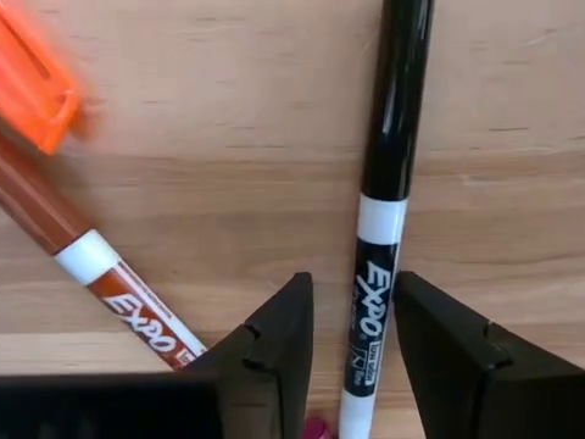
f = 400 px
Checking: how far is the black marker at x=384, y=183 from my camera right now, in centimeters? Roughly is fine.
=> 9 centimetres
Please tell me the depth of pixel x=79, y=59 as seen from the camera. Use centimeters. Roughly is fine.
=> 9 centimetres
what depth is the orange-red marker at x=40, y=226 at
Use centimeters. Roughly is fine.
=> 10 centimetres
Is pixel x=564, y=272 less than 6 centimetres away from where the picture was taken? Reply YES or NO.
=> NO
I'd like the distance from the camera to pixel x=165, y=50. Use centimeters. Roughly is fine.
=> 9 centimetres
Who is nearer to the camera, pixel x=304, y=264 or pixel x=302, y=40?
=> pixel x=302, y=40
